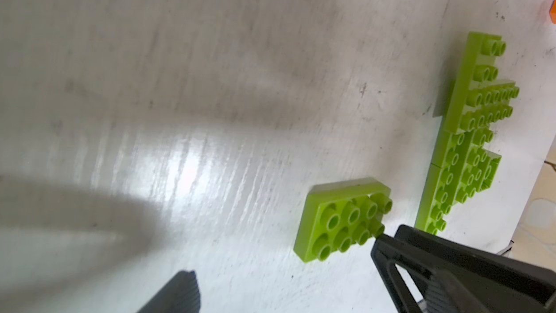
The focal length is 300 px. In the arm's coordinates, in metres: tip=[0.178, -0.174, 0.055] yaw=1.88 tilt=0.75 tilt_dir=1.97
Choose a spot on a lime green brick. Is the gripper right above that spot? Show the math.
Lime green brick: pixel (343, 213)
Where the gripper would land: (242, 216)
Error right in the picture ≈ 0.052 m
Error up in the picture ≈ -0.022 m
Picture right, in the arm's axes = (cos(yaw), sin(yaw)) = (cos(1.88), sin(1.88)) = (-0.304, 0.953)
Picture up, in the arm's axes = (-sin(yaw), cos(yaw)) = (-0.953, -0.304)
Move = error right × picture right + error up × picture up = 0.052 × (-0.304, 0.953) + (-0.022) × (-0.953, -0.304) = (0.005, 0.056) m
New position = tip + move = (0.178, -0.174) + (0.005, 0.056) = (0.183, -0.118) m
Distance to move = √(0.005² + 0.056²) = 0.056 m
Lined up (within 0.02 m)? 0.056 ≥ 0.02, so no
